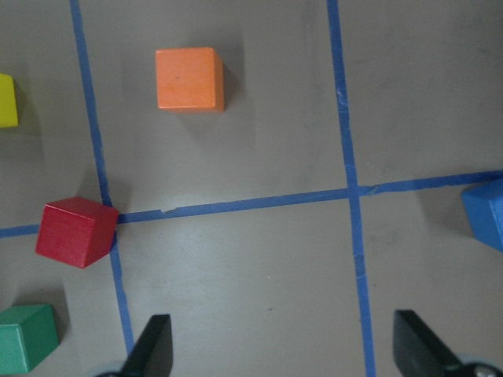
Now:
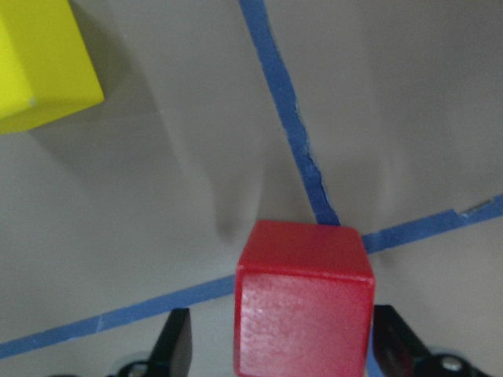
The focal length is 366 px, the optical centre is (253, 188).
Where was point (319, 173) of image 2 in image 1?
[106, 181]
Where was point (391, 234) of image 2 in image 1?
[133, 216]
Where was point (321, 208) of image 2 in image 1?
[104, 197]
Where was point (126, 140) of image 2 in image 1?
[24, 145]
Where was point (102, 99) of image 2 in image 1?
[17, 125]
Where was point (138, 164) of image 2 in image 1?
[26, 158]
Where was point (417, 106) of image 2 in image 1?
[150, 161]
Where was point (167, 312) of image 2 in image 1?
[22, 235]
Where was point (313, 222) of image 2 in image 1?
[100, 203]
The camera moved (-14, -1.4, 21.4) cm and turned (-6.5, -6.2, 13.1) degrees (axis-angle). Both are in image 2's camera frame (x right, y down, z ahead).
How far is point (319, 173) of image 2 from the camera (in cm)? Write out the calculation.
In image 1: (106, 181)
Lens distortion: small
With the camera's turn undone = (106, 181) rotated by (6.5, 6.2, -13.1) degrees = (147, 169)
Shift in x = 147 - 319 = -172 px
Pixels from centre = 147 - 253 = -106 px
Depth = (focal length * move right - pixels from centre * move ahead) / shift = (366 * (-14) - (-106) * 21.4) / (-172) = (-5124 - (-2268.4)) / (-172) = -2855.6 / (-172) = 16.6 cm
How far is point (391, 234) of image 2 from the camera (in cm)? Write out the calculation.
In image 1: (133, 216)
Lens distortion: small
With the camera's turn undone = (133, 216) rotated by (6.5, 6.2, -13.1) degrees = (180, 196)
Shift in x = 180 - 391 = -211 px
Pixels from centre = 180 - 253 = -73 px
Depth = (focal length * move right - pixels from centre * move ahead) / shift = (366 * (-14) - (-73) * 21.4) / (-211) = (-5124 - (-1562.2)) / (-211) = -3561.8 / (-211) = 16.9 cm
